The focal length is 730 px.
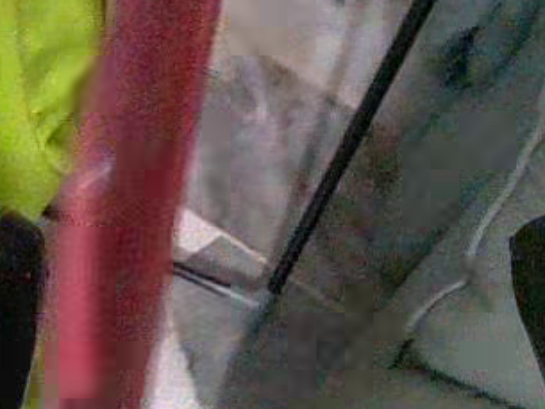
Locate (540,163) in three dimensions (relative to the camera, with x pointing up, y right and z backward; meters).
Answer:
(0.020, 0.126, -0.349)

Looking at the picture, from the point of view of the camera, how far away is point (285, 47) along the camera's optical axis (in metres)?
0.918

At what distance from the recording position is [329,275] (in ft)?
2.709

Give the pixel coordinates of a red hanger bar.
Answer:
[142, 181]

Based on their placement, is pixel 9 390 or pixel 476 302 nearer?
pixel 9 390

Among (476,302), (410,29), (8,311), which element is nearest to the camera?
(8,311)

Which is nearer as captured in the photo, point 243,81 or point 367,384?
point 367,384

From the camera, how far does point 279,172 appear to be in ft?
2.825

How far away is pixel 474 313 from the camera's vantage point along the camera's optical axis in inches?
13.86

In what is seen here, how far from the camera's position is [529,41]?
21.39 inches

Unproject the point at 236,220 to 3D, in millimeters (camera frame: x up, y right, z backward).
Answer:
(-18, -41, -825)

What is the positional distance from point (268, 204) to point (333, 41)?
245 mm

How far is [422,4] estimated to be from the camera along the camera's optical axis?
1.820ft

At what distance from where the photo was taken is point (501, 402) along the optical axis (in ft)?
1.227

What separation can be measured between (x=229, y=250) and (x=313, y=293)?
10.6cm

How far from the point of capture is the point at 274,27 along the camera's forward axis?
3.038 ft

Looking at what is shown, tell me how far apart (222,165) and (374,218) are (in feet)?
0.615

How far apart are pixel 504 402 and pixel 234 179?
0.513 metres
